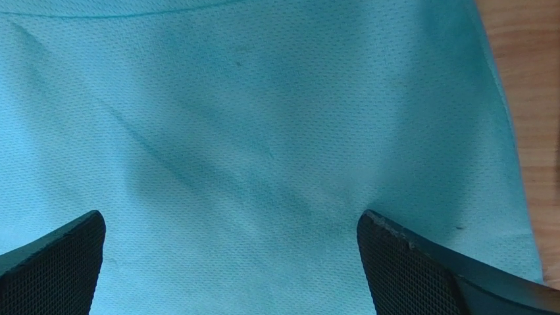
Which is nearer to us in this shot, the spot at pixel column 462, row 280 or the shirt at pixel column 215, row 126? spot at pixel column 462, row 280
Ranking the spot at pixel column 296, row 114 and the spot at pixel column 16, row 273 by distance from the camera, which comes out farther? spot at pixel column 296, row 114
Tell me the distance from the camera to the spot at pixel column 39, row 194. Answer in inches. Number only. 6.4
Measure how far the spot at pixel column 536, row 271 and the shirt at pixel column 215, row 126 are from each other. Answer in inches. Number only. 4.9
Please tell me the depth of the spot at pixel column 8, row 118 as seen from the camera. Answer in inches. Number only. 6.0
